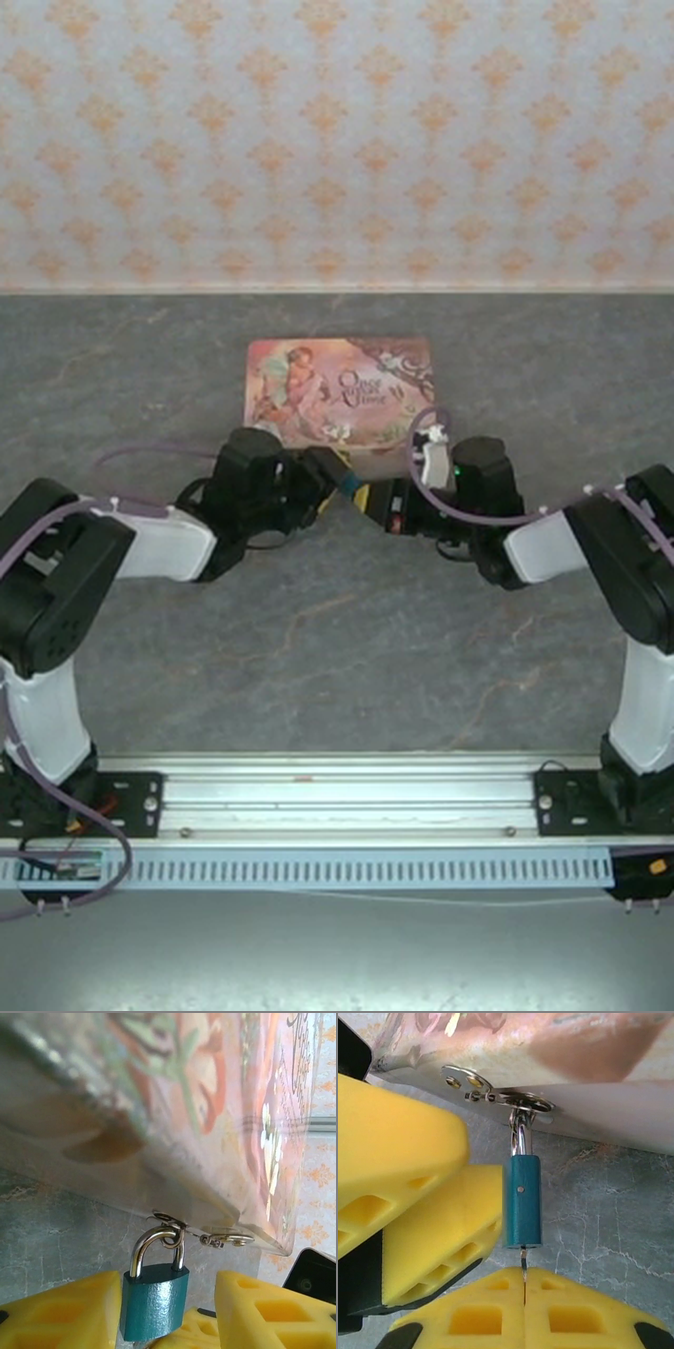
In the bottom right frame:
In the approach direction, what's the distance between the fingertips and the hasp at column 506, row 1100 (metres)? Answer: 0.028 metres
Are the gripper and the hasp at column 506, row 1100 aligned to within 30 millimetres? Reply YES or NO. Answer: NO
